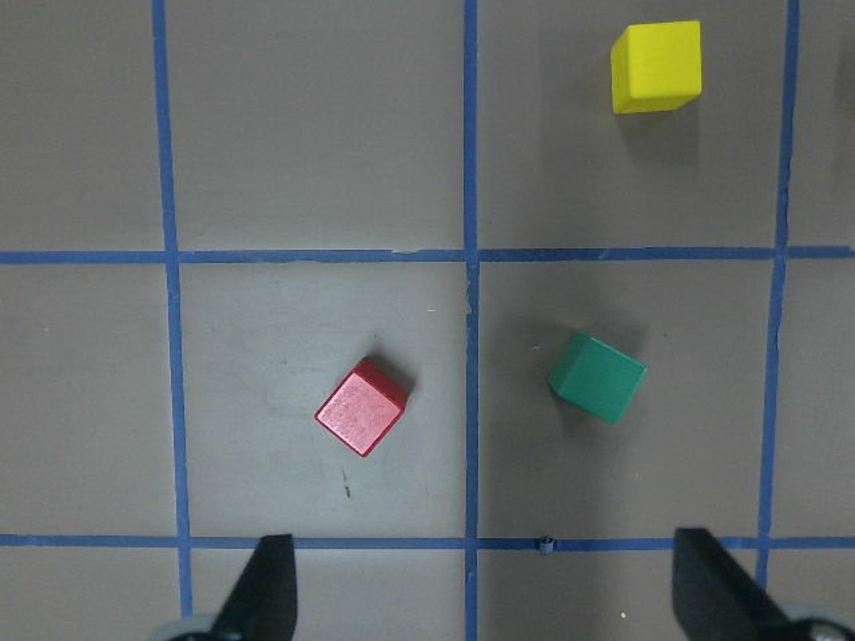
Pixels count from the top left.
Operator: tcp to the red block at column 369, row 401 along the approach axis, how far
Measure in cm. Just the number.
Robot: 28.9
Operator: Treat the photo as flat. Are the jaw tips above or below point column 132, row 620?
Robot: above
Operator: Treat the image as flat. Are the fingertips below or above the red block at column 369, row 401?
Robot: below
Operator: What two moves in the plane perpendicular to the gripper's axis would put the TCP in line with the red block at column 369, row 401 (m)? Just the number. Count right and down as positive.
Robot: (-0.060, 0.033)
